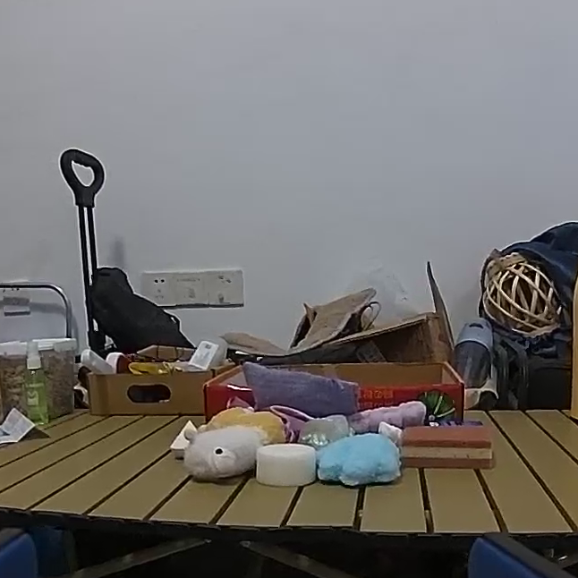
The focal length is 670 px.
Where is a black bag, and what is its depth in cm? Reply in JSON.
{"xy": [126, 318], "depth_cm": 143.0}
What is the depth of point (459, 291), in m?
1.519
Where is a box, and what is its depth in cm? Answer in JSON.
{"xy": [385, 390], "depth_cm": 80.0}
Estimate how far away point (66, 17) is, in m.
1.610
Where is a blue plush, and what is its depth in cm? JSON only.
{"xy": [365, 459], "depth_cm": 63.3}
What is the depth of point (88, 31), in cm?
160.6
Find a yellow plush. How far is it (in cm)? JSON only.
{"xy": [235, 419], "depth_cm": 70.7}
